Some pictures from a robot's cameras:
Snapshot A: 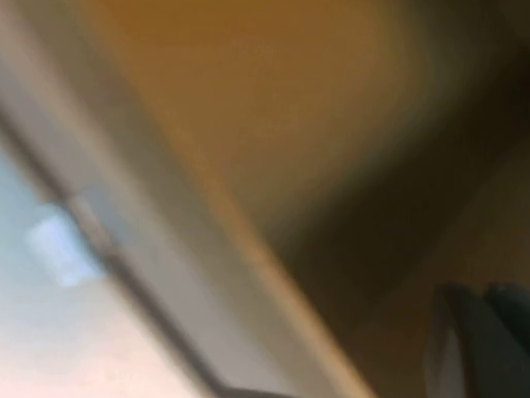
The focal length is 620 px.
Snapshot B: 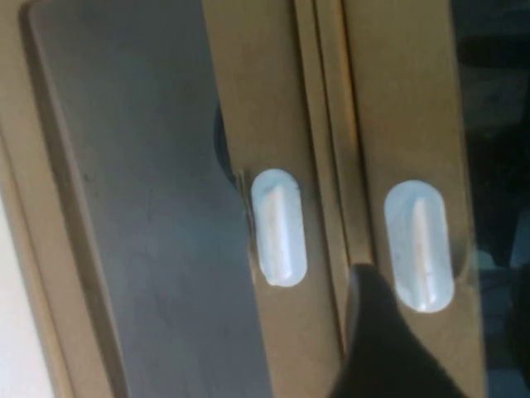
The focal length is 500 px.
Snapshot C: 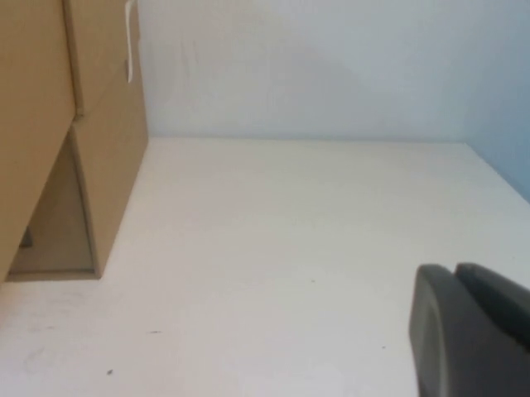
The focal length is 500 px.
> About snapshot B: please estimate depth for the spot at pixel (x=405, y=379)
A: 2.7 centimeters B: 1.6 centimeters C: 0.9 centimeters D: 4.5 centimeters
D
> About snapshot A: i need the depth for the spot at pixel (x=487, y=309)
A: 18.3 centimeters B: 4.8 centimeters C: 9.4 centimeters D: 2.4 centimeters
C
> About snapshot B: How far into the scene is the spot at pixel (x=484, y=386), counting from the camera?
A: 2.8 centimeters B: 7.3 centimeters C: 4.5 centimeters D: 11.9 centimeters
C
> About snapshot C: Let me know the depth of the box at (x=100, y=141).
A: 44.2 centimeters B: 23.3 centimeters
A
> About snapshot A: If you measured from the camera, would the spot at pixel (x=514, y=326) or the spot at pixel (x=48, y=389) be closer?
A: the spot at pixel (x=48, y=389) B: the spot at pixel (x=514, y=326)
B
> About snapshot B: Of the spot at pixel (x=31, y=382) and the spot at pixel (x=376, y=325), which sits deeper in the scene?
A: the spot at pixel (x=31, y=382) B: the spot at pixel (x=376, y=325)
A
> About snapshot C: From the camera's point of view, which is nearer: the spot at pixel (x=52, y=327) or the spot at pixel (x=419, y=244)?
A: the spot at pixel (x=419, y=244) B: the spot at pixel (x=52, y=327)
B
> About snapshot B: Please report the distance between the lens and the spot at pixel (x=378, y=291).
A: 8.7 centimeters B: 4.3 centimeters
A
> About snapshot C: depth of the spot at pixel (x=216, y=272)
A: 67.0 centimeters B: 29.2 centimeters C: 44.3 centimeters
C
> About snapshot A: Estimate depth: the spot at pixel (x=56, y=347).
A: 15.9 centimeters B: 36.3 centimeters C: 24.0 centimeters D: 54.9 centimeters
B
